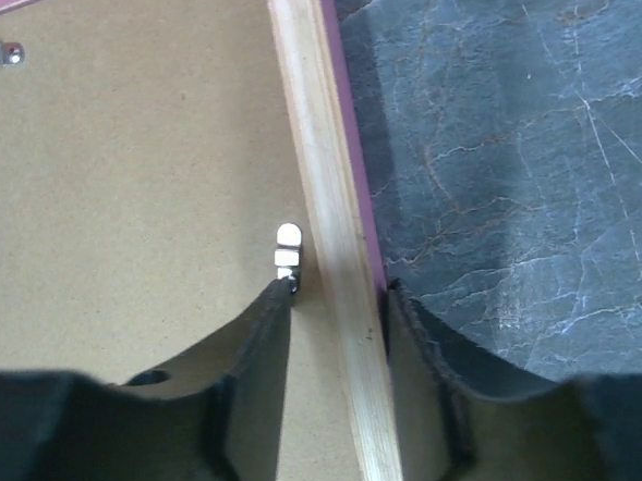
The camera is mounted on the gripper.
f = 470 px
distance camera the spot at pixel <565, 269> Its depth is about 0.14 metres.
Where along the depth axis is the spot at pixel <47, 201>, counting from the camera? Roughly 0.18 metres.
Can you estimate how far the spot at pixel <327, 386> is from the spot at pixel <47, 201>? Roughly 0.13 metres in a straight line.
Judging by depth only, is the spot at pixel <256, 396> nearer to the viewer than the spot at pixel <180, 52>? Return a boolean. true
what is distance of the spot at pixel <327, 386> to the camera About 0.16 metres.
